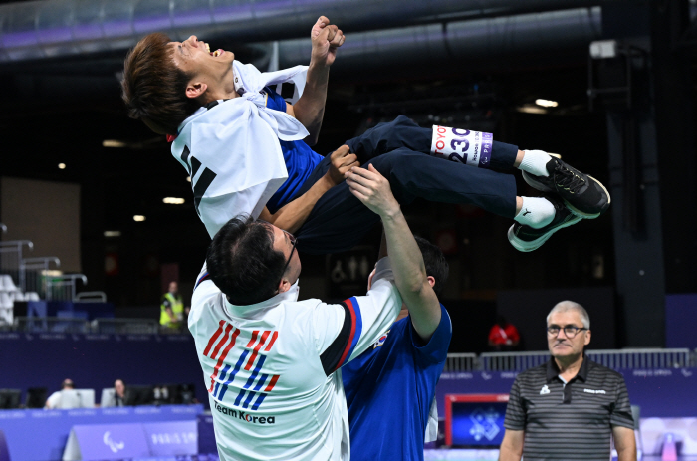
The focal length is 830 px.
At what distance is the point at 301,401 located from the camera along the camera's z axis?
254 cm

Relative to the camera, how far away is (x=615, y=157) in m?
14.8

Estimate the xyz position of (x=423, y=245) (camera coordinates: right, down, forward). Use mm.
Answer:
(269, 53, 2977)

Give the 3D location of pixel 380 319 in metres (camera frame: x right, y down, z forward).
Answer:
(0.10, 0.28, 2.60)

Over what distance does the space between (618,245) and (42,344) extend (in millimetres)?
10231

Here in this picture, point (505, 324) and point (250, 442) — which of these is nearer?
point (250, 442)

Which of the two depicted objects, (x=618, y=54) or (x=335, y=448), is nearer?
(x=335, y=448)

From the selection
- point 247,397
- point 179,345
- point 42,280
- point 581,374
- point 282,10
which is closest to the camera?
point 247,397

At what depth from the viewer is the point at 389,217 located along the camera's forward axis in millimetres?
2588

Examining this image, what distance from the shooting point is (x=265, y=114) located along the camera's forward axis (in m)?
2.97

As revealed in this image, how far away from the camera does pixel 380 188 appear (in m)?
2.60

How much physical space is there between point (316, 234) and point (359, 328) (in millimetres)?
556

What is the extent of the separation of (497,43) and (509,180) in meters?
12.1

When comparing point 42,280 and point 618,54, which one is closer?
point 618,54

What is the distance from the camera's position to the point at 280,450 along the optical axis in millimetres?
2574

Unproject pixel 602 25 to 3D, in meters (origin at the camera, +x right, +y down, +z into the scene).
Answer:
(4.26, -3.44, 13.93)

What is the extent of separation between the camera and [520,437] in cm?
508

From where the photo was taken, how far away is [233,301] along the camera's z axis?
251cm

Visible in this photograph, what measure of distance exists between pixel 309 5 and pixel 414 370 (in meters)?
9.96

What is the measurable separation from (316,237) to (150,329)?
52.6ft

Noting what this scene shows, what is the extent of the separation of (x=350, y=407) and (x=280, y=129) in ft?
3.36

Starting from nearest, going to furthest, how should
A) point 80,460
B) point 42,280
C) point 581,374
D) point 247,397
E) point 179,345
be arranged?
point 247,397, point 581,374, point 80,460, point 179,345, point 42,280

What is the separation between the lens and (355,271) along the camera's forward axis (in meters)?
26.5
